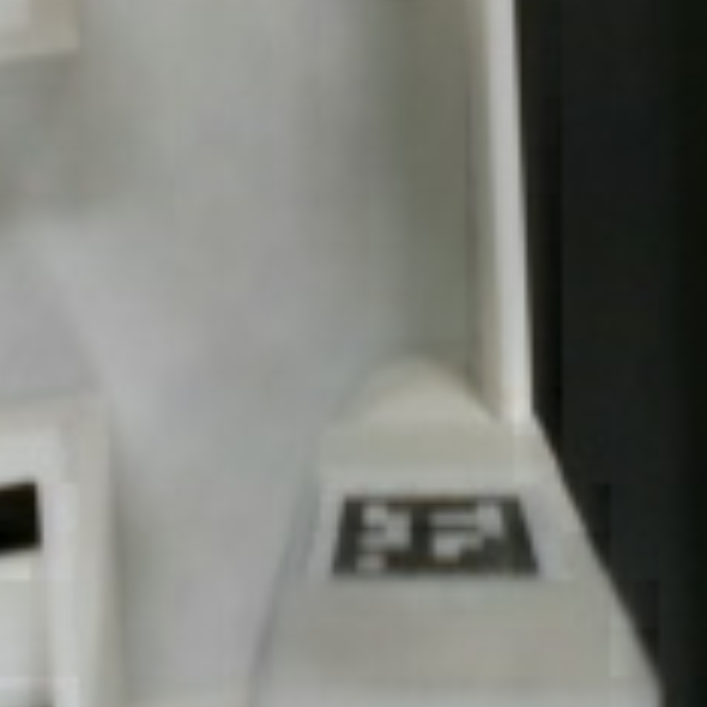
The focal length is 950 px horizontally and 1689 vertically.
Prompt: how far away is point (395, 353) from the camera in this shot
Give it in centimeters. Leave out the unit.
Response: 16.4

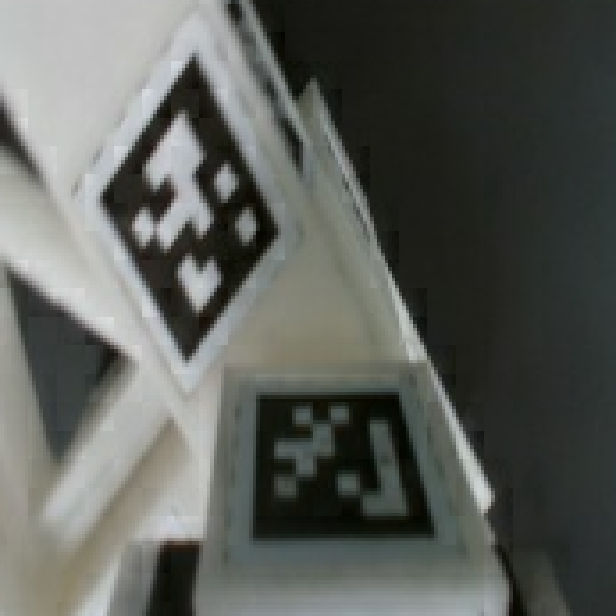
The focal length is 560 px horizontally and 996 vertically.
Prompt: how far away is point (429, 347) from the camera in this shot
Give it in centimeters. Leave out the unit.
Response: 20.5

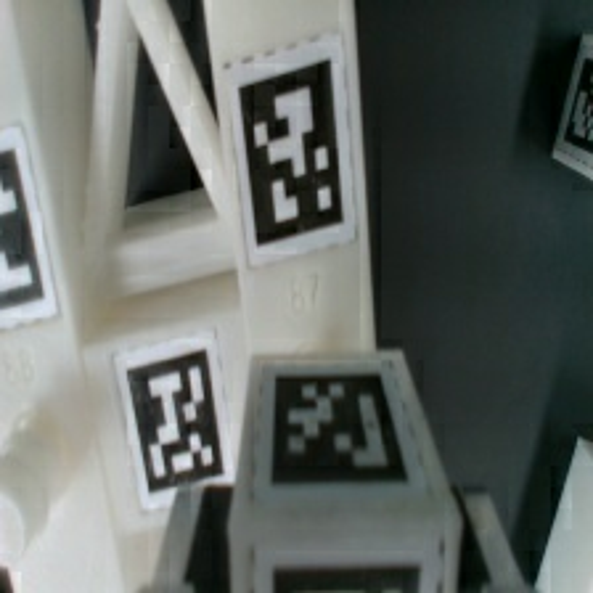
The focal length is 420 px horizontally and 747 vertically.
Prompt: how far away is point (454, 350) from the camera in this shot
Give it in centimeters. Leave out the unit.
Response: 20.7

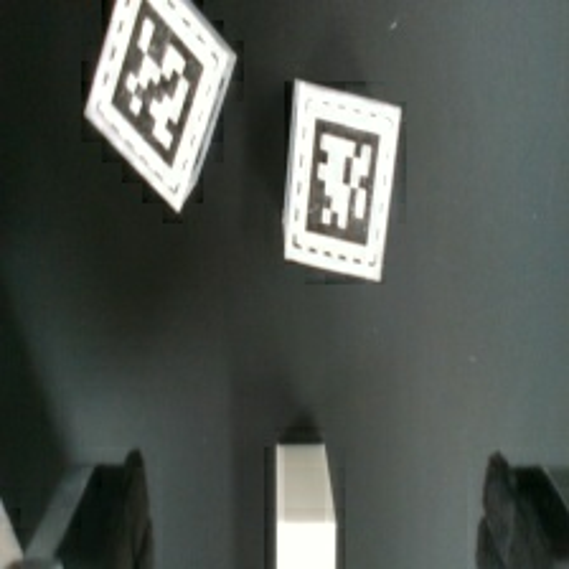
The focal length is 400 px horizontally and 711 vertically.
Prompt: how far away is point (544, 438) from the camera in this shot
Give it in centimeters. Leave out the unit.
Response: 17.3

